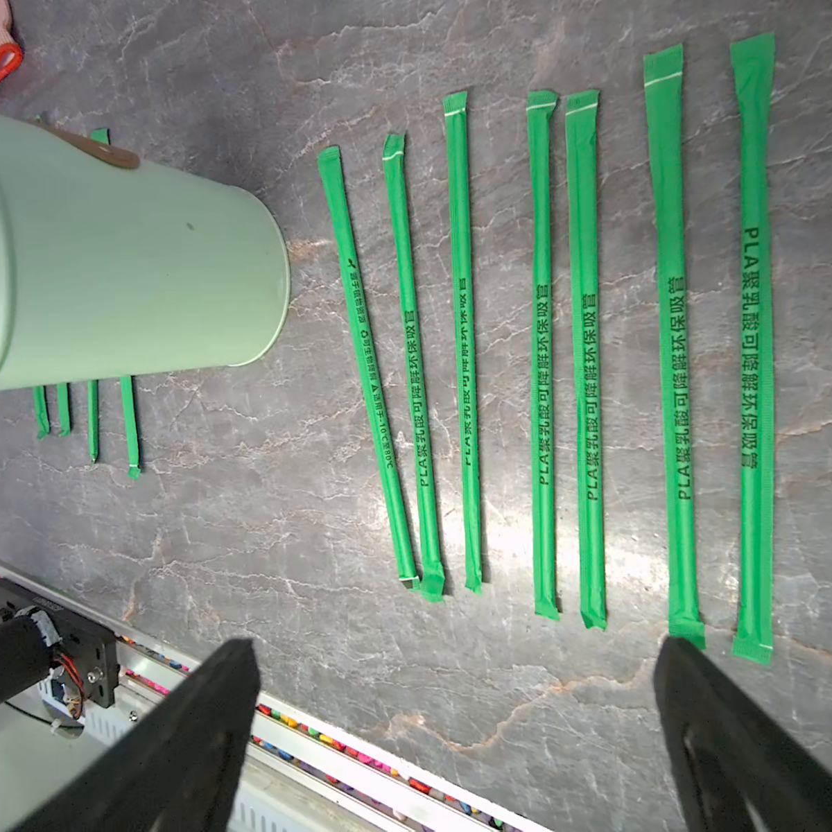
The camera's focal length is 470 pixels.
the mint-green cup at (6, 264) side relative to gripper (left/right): left
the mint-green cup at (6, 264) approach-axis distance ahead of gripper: 0.099 meters
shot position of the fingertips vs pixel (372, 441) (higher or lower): lower
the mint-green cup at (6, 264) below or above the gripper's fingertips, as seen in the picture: above
